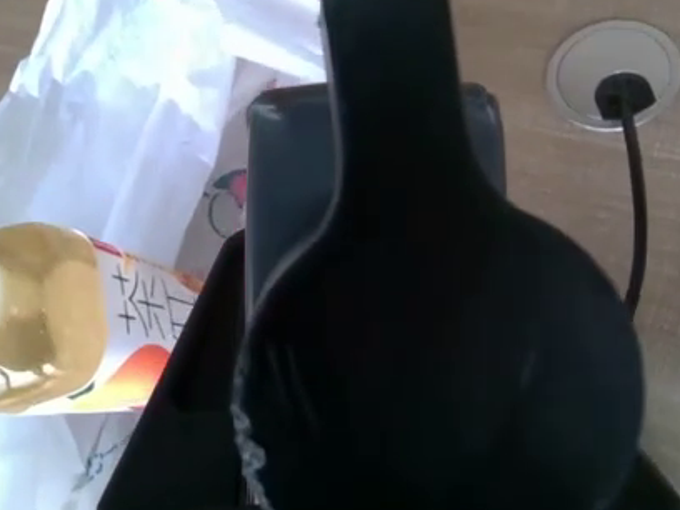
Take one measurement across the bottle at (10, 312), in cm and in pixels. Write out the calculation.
Real size ≈ 6.4 cm
Edge pixels: (10, 227), (10, 412)
Size in the image = 412 − 227 = 185 px
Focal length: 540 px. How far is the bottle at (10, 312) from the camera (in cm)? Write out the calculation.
Distance = focal length × real size / size in the image = 540 × 6.4 / 185 = 18.7 cm
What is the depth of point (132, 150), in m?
0.301
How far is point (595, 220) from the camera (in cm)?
24.8
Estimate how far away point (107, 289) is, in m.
0.198
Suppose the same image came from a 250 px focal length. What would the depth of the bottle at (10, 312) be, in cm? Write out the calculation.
Distance = focal length × real size / size in the image = 250 × 6.4 / 185 = 8.6 cm
